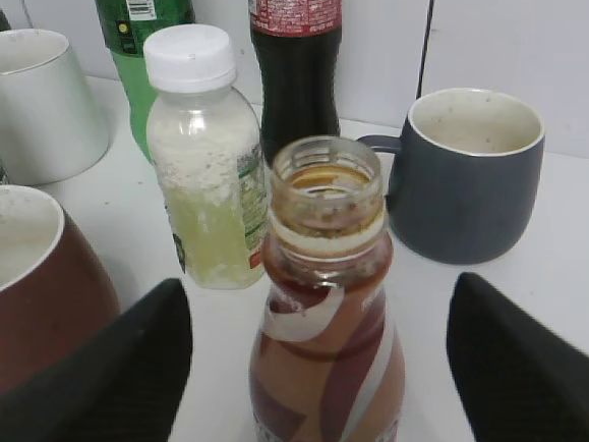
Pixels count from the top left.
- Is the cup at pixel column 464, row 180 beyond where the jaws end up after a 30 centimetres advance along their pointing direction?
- no
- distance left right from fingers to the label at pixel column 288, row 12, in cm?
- left: 1.6 centimetres
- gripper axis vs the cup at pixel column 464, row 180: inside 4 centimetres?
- no
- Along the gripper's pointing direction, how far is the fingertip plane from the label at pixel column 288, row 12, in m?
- about 0.222 metres
